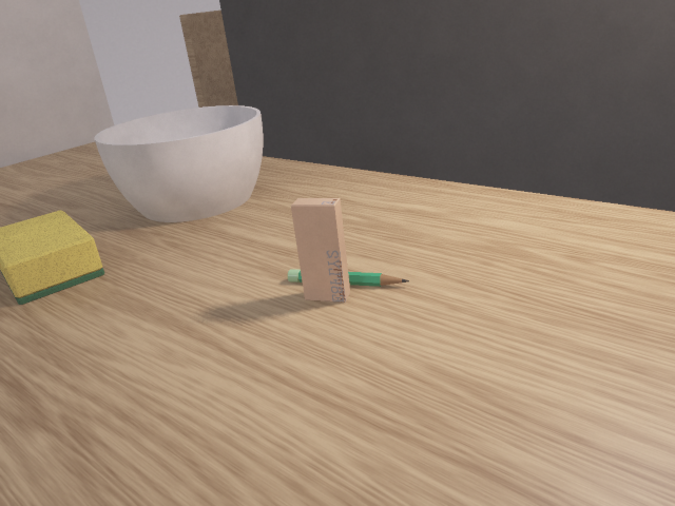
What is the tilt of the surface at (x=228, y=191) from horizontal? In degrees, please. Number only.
67
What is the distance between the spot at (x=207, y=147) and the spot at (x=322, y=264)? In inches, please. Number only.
8.9
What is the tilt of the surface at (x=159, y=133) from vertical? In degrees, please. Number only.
6
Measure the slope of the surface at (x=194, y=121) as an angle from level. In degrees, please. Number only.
86
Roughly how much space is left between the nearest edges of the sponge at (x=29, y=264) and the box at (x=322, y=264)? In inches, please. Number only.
8.0
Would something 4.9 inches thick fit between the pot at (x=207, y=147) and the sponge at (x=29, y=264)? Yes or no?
No
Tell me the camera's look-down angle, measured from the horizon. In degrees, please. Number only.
26
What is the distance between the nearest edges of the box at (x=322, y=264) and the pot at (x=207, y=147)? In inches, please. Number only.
7.7
